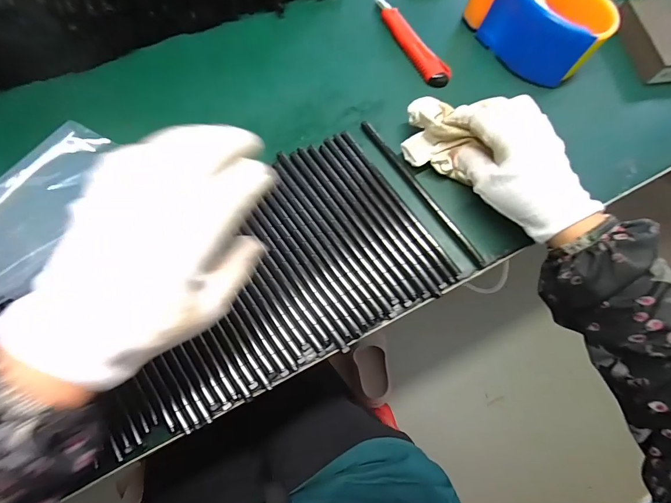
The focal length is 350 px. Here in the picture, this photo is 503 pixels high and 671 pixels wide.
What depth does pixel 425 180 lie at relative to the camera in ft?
1.091

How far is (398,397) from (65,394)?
1.117m

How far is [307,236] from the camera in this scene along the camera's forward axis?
0.987 feet

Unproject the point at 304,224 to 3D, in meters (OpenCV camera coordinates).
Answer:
(-0.028, -0.023, 0.305)

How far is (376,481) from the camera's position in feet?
1.193

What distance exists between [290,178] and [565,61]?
0.962 feet

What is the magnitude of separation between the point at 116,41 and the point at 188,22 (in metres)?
0.077

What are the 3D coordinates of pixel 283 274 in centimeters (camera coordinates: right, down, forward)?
(-4.5, 1.9, 28.9)

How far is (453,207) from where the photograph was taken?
32.7cm

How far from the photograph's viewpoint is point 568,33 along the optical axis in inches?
13.32

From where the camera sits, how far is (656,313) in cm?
23.8

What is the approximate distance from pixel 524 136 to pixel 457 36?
199 mm

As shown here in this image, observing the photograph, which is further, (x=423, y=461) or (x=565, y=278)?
(x=423, y=461)

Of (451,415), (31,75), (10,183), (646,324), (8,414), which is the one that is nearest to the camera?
(8,414)

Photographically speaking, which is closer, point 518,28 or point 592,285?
point 592,285

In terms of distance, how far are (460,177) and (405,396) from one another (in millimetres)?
974

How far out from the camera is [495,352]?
0.987 metres

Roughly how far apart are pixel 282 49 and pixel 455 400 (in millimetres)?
1035

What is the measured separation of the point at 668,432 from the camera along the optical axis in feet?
0.817

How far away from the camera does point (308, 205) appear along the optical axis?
12.26 inches

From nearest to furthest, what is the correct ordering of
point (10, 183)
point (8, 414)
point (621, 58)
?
point (8, 414) → point (10, 183) → point (621, 58)

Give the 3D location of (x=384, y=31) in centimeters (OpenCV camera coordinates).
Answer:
(5.4, -24.5, 39.6)

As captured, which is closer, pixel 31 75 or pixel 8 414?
pixel 8 414
